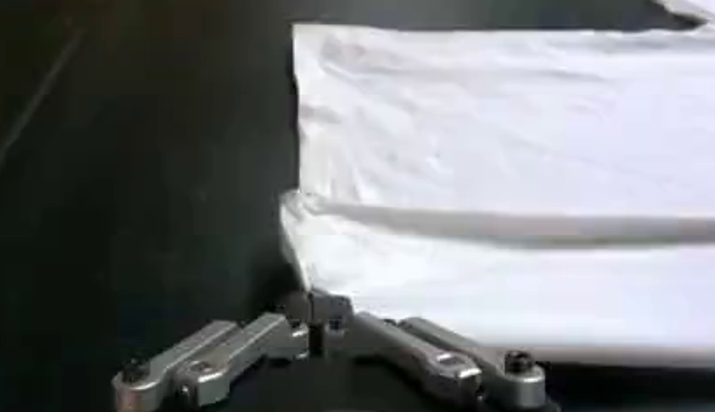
In this image, the depth of the T-shirt near (566, 141) is roughly 15.2 inches.
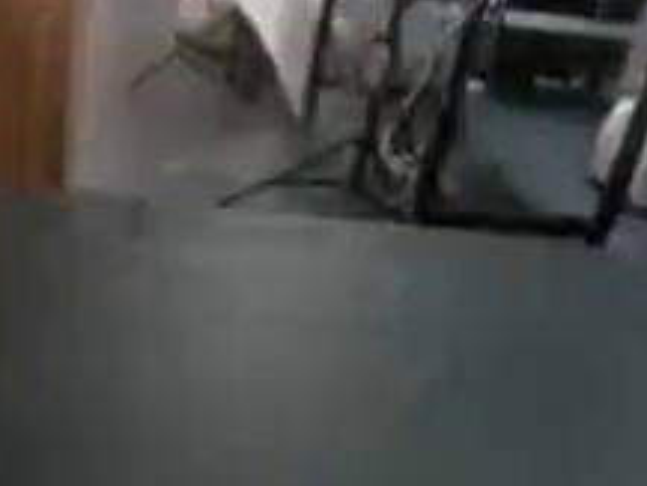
In this image, the depth of the point at (186, 186) is roughly 110.8 inches.
